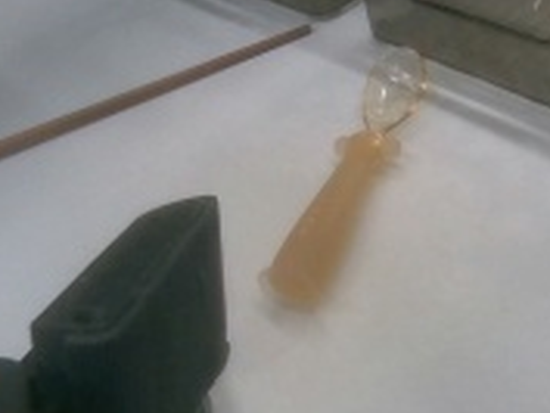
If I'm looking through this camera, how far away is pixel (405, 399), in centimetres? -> 19.0 cm.
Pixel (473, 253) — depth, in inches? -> 8.6 in.
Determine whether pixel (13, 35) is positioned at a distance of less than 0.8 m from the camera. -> Yes.
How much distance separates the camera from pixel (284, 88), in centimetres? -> 32.0 cm.
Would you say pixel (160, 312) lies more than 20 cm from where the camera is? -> No.
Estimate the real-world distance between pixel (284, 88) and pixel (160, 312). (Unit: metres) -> 0.252 m.
